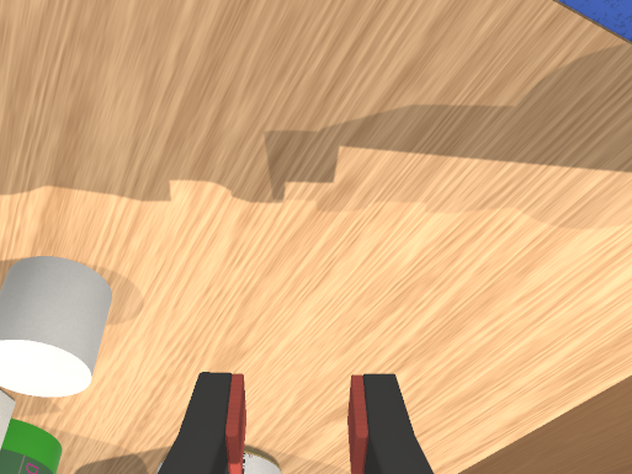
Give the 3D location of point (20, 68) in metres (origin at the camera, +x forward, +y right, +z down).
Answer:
(0.158, -0.073, -0.042)

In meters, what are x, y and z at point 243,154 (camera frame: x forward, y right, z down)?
(0.179, -0.020, -0.023)

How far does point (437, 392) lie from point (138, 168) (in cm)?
16.8

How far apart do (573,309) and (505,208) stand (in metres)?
0.064

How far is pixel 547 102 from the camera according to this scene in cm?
16.6

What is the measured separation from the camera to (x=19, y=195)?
0.623ft

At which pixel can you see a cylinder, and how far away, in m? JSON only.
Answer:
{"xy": [46, 328], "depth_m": 0.193}

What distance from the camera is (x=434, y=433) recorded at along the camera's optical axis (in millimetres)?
311

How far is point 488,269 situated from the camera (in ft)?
0.710

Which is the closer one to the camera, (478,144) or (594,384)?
(478,144)

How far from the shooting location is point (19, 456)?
291mm

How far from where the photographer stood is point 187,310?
9.21 inches

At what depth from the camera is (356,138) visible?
0.573ft

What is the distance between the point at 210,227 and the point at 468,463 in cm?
21.7

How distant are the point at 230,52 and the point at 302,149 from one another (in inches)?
1.36

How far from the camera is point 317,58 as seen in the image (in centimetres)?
15.6
